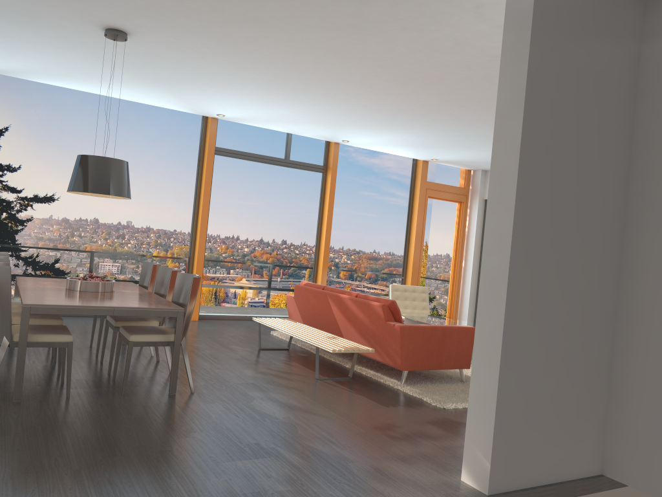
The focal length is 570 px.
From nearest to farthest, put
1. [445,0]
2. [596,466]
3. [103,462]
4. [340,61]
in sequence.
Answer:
[103,462]
[596,466]
[445,0]
[340,61]

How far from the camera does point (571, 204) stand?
3.53 meters

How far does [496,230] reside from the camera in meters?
3.39

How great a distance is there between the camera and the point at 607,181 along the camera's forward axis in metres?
3.70

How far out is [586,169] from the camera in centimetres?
359

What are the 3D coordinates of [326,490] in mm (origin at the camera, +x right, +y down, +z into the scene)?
(-23, 1348, 3136)

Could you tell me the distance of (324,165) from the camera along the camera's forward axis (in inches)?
396

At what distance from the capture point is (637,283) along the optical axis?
3.70 metres

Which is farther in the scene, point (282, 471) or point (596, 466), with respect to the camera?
point (596, 466)

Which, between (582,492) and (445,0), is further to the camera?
(445,0)

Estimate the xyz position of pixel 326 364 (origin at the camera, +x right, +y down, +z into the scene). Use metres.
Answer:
(-0.06, 1.37, 6.53)

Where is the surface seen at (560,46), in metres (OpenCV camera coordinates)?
(1.37, -1.18, 3.42)

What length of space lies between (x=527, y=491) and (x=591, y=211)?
1752 mm

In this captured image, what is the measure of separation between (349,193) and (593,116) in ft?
22.6

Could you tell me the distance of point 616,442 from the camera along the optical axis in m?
3.73

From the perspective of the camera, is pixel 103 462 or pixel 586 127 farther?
pixel 586 127

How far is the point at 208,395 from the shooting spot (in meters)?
4.77

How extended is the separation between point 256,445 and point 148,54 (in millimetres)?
4227

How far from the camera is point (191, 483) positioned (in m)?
3.06

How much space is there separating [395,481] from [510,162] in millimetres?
1978

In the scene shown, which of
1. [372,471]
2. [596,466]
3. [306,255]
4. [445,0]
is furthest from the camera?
[306,255]

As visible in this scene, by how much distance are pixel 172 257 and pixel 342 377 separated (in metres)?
4.09

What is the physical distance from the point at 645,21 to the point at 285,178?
21.6 feet
